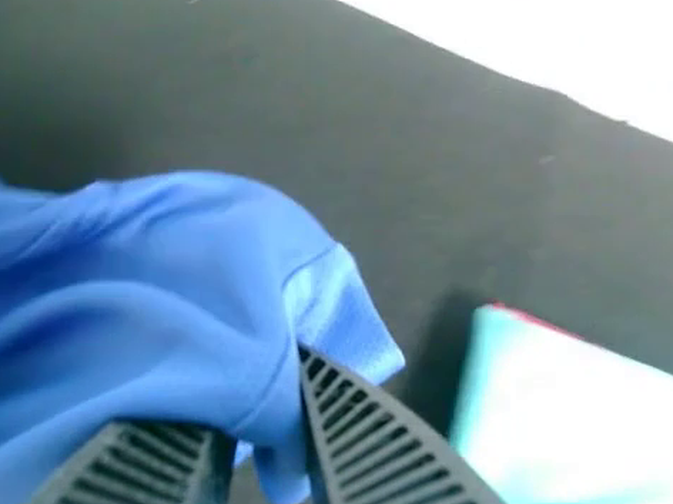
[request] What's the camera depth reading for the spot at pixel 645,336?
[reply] 35.9 centimetres.
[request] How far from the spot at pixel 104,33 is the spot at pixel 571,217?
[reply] 28.2 centimetres.
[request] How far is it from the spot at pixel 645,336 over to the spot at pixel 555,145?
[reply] 12.0 centimetres.
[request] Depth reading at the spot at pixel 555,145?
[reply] 39.5 centimetres.
